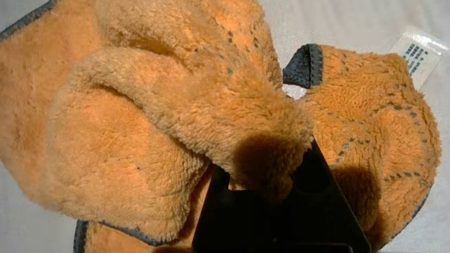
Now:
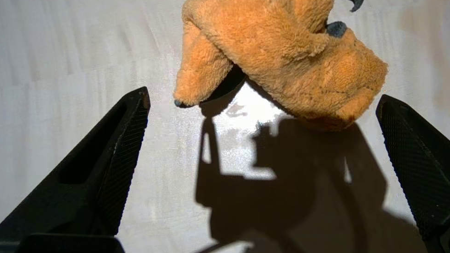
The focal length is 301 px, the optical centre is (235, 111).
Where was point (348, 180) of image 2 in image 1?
out of view
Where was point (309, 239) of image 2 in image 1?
out of view
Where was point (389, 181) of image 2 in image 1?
out of view
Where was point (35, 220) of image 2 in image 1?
on the gripper
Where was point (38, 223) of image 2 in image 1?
on the gripper
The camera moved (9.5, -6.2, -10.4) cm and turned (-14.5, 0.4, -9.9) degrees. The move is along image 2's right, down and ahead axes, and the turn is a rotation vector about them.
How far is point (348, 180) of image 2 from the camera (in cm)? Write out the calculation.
In image 1: out of view, so can't triangulate
Depth by eye ~ 22.3 cm
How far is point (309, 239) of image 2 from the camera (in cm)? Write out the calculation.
In image 1: out of view, so can't triangulate
Depth by eye ~ 22.4 cm
